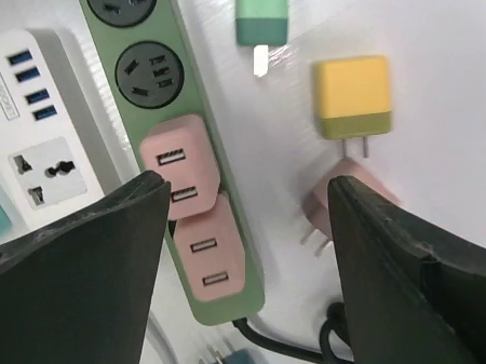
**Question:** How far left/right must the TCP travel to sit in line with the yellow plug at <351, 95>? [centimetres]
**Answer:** 5.6 centimetres to the right

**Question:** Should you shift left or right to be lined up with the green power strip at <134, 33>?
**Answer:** left

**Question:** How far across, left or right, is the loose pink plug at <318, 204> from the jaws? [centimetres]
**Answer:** 4.1 centimetres to the right

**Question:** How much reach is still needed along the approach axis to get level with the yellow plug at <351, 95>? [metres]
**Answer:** 0.084 metres

